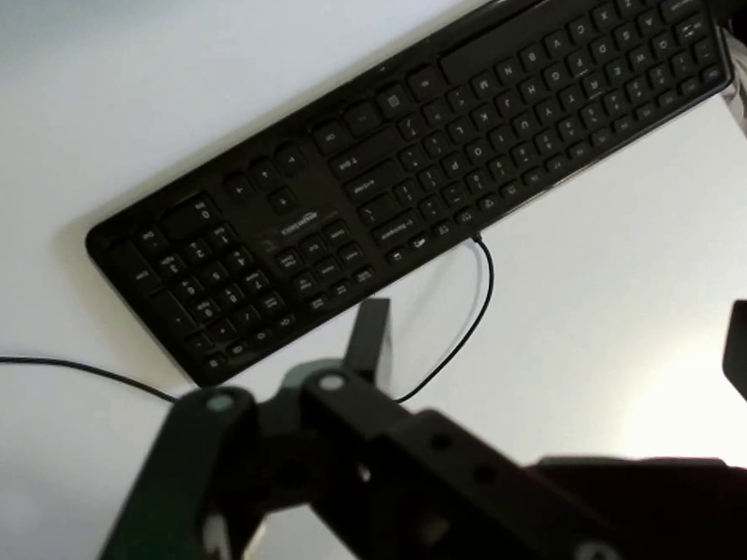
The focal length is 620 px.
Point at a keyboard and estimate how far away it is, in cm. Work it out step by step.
Location: (393, 168)
Edges: (369, 70), (466, 239)
Size in pixels = √((466 − 369)² + (239 − 70)²) = 195 px
True size ≈ 13.5 cm
Depth = focal length × true size ÷ size in pixels = 620 × 13.5 ÷ 195 = 42.9 cm
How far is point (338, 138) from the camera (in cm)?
40.6
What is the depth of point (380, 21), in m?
0.40
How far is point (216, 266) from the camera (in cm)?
41.4
